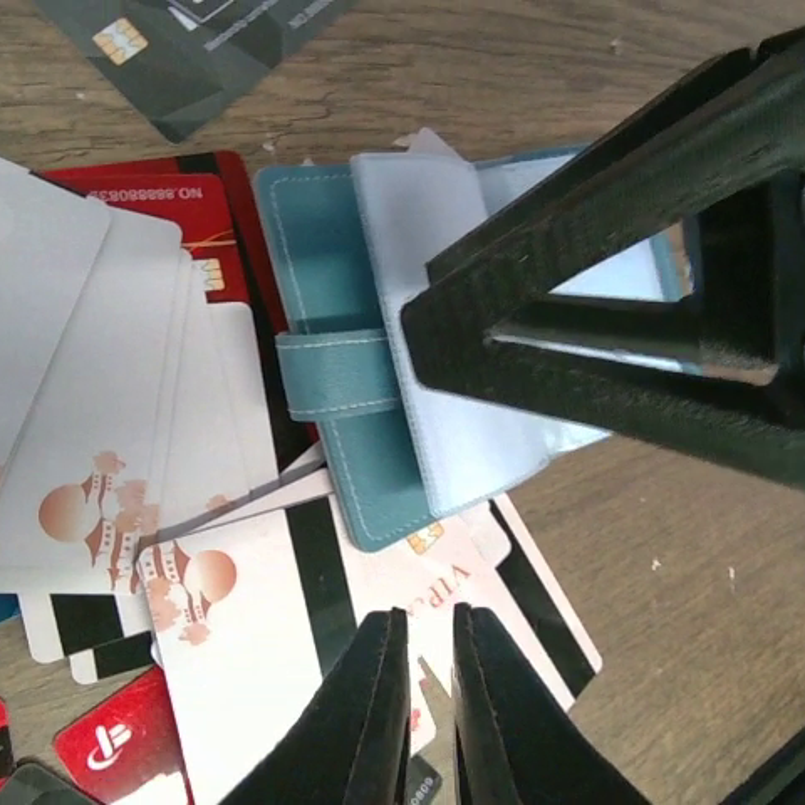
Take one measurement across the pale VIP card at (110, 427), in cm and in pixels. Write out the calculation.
True size ≈ 7.9 cm
Endpoints: (53, 570), (178, 261)
Size in pixels = √((178 − 53)² + (570 − 261)²) = 333 px
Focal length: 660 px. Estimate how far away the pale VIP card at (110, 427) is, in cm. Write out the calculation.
Distance from the camera = focal length × true size / size in pixels = 660 × 7.9 / 333 = 15.7 cm
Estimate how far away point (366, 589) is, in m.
0.182
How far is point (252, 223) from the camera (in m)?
0.181
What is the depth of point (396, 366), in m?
0.164
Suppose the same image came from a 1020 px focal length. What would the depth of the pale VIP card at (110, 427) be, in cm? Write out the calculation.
Distance from the camera = focal length × true size / size in pixels = 1020 × 7.9 / 333 = 24.2 cm
